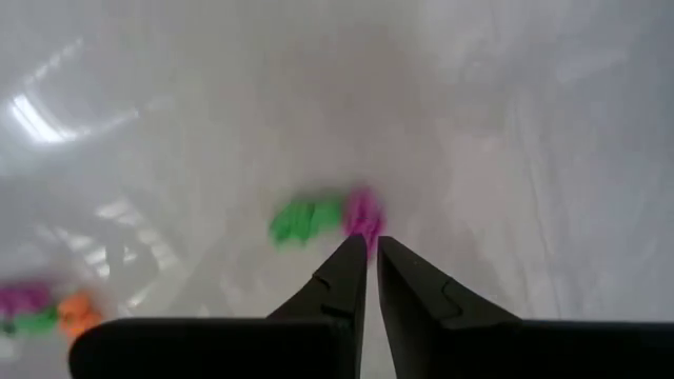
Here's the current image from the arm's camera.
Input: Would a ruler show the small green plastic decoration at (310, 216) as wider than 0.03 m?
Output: no
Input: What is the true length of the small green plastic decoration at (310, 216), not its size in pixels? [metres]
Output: ~0.033 m
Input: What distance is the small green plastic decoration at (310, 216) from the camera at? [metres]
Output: ~0.150 m
